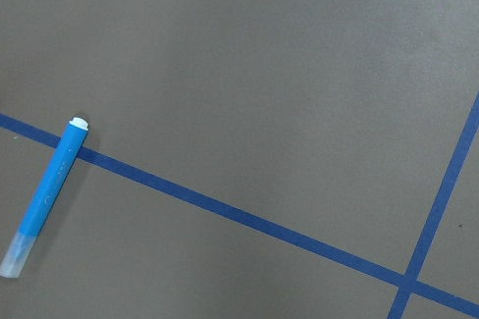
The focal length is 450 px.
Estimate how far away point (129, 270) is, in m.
0.356
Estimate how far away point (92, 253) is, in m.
0.357
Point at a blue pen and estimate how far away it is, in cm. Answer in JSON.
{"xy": [75, 133], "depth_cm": 34.7}
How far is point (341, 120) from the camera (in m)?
0.354
